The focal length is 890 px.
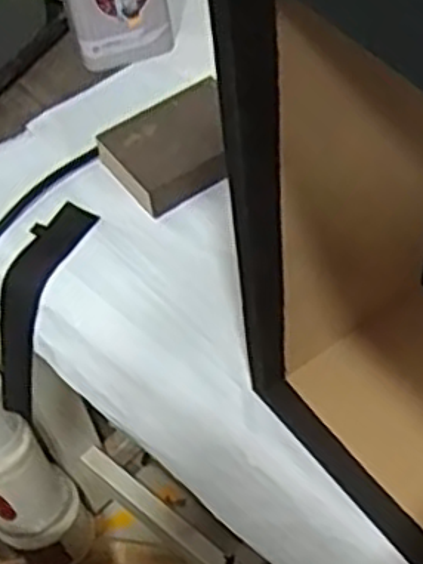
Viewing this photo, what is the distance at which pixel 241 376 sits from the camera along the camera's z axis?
1.710 ft

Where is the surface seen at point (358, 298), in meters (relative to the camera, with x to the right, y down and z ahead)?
(0.085, 0.009, 0.506)

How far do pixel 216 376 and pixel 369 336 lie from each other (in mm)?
95

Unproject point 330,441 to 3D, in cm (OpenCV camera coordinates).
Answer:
(6.7, 9.0, 49.0)

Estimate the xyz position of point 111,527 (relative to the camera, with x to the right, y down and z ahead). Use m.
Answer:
(-0.140, 0.344, 1.237)

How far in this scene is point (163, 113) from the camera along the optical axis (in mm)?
650

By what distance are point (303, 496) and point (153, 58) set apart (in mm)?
376

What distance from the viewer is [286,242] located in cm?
42.6

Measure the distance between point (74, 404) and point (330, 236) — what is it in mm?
706

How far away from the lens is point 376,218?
464 millimetres

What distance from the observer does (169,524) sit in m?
1.12

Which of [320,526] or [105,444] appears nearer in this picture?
[320,526]

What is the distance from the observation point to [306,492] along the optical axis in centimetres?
49.2

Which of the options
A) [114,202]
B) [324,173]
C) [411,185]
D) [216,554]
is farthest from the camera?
[216,554]

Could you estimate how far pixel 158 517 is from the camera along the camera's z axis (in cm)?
112.0

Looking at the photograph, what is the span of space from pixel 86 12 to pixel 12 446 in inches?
20.32

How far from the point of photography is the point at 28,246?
2.019 feet

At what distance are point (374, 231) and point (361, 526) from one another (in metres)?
0.16

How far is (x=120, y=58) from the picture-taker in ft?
2.31

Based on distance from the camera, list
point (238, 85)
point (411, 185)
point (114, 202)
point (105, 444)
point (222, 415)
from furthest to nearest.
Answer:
point (105, 444), point (114, 202), point (222, 415), point (411, 185), point (238, 85)

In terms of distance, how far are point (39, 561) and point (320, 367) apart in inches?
31.97

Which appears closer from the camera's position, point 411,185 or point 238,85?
point 238,85
